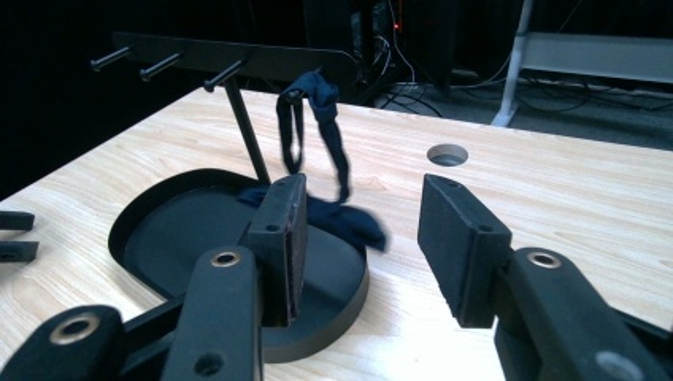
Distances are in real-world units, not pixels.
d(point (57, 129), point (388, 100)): 144.4 cm.
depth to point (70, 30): 88.8 cm.
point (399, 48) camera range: 187.3 cm.
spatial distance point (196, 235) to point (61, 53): 84.1 cm.
